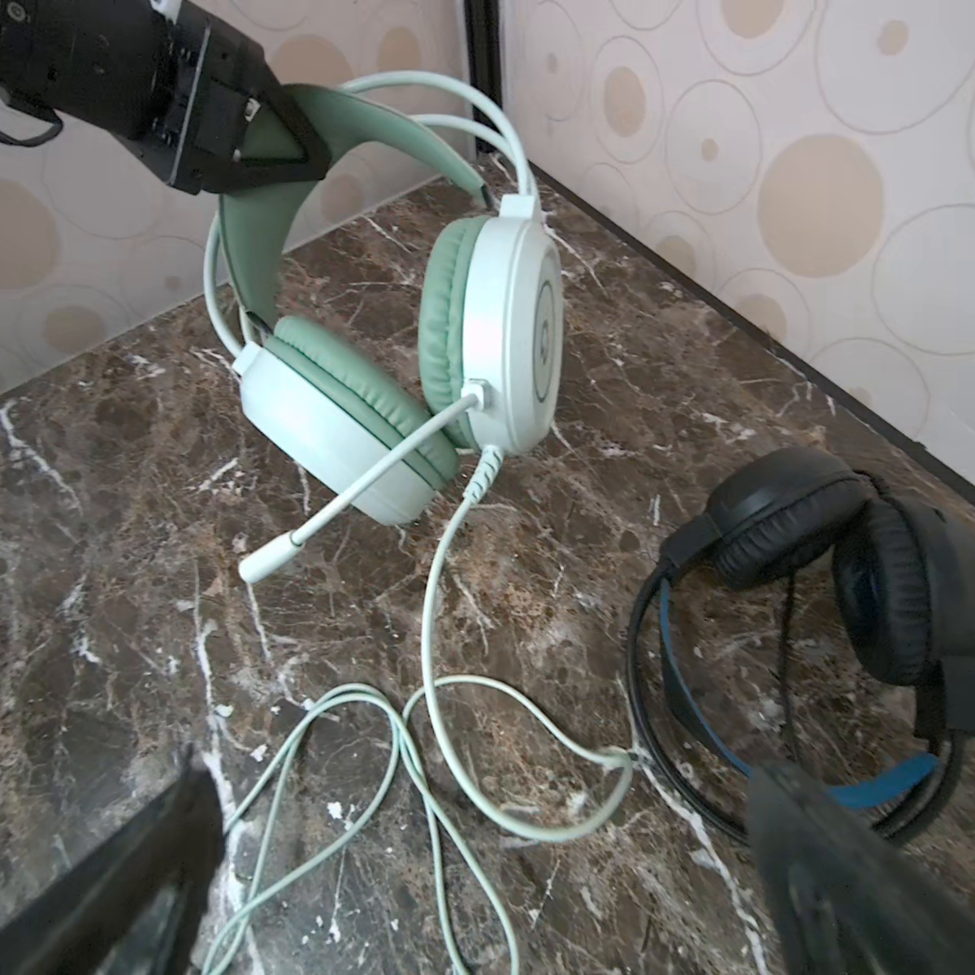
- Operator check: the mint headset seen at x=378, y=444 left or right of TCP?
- My answer: left.
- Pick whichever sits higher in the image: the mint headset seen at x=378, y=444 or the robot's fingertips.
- The mint headset seen at x=378, y=444 is higher in the image.
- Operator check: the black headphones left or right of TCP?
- My answer: right.
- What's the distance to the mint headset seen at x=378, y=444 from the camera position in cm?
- The camera is 23.6 cm from the mint headset seen at x=378, y=444.
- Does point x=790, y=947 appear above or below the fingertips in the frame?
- Point x=790, y=947 appears below the fingertips in the frame.
